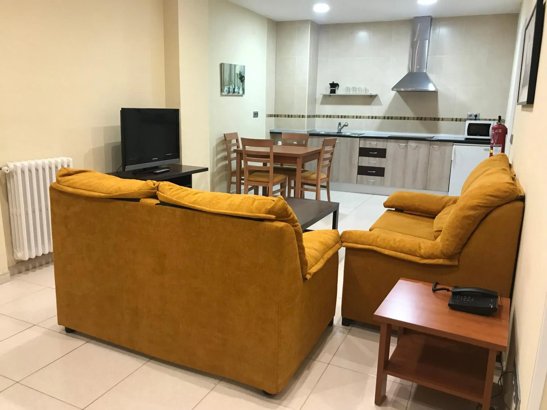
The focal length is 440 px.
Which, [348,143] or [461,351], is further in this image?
[348,143]

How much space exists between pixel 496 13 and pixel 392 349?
5.47 metres

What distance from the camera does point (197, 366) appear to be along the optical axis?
2090mm

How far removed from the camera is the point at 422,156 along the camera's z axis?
6094 mm

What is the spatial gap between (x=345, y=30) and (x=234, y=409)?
20.6 feet

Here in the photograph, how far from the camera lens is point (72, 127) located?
3.70m

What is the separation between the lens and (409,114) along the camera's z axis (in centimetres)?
666

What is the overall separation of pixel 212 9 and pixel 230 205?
425 centimetres

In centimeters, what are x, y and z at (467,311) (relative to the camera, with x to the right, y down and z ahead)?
(83, 46, 188)

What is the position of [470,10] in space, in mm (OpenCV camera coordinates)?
(2604, -2573, 5793)

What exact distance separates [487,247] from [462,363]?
59cm

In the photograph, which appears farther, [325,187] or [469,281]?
[325,187]

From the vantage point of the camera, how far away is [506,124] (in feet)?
19.2

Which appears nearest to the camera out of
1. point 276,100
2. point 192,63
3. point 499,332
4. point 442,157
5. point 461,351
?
point 499,332

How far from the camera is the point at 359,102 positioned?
22.9ft

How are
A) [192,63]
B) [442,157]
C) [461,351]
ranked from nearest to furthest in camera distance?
[461,351], [192,63], [442,157]

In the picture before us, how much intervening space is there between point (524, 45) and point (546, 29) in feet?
4.42

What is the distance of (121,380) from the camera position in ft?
6.83

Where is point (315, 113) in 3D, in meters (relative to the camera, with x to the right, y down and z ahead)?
(0.70, -1.52, 7.29)

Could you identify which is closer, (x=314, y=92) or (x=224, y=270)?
(x=224, y=270)

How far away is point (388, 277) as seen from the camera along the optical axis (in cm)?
242

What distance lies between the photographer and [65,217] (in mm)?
2273

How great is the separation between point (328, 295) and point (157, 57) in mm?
3323
